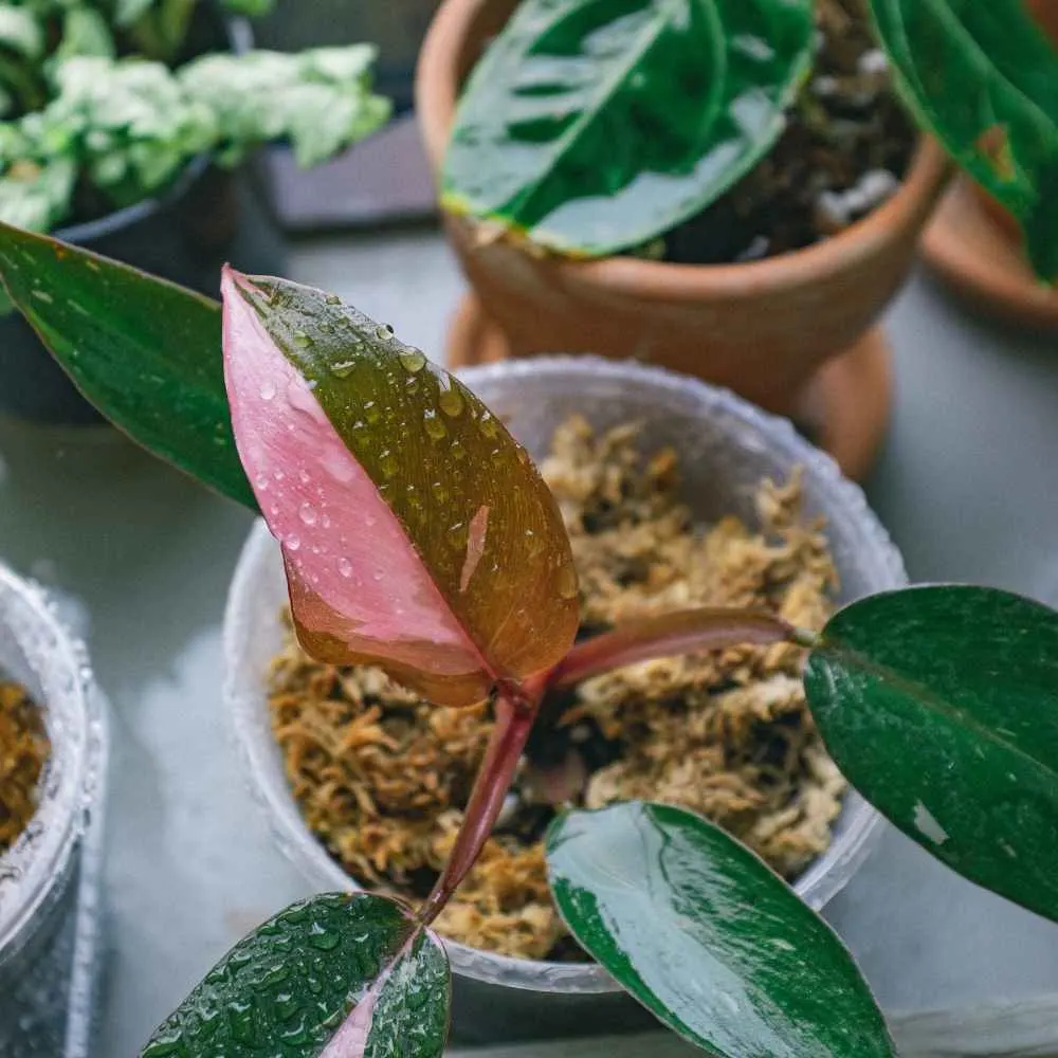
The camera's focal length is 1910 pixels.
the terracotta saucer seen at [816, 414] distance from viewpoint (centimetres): 40.7
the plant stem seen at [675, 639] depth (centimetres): 30.4
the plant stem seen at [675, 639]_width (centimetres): 0.6
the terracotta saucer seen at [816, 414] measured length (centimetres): 9.6
